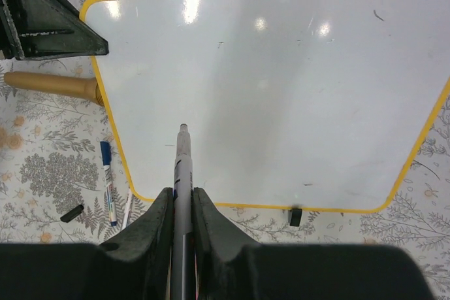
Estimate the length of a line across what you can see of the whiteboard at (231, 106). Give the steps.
Real size ≈ 34.2 cm
Edge pixels: (106, 106), (440, 106)
Size in the image = 440 - 106 = 334 px
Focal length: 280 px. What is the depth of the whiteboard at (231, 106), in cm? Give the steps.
Distance from the camera = focal length * real size / size in the image = 280 * 34.2 / 334 = 28.7 cm
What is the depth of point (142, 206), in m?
0.456
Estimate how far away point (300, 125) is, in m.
0.308
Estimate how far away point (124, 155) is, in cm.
38.0
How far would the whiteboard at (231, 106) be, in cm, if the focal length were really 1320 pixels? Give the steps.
Distance from the camera = focal length * real size / size in the image = 1320 * 34.2 / 334 = 135.2 cm
